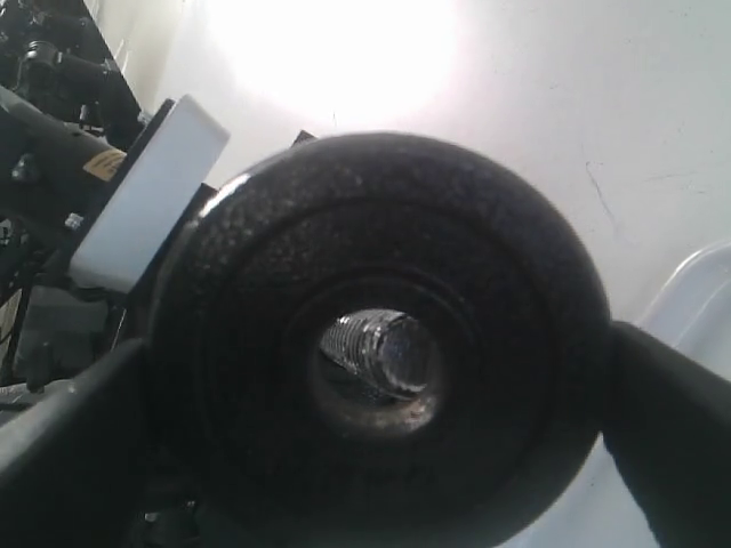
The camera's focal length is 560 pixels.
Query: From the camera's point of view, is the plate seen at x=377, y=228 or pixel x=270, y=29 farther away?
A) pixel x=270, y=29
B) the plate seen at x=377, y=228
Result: A
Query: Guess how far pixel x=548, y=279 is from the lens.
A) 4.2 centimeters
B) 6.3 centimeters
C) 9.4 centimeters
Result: C
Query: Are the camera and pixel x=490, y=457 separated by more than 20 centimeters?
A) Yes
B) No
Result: B
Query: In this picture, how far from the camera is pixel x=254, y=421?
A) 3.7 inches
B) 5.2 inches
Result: A
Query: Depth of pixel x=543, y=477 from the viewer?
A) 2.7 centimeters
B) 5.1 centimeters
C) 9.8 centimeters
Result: C
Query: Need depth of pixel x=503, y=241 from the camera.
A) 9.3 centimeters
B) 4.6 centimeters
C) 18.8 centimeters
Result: A
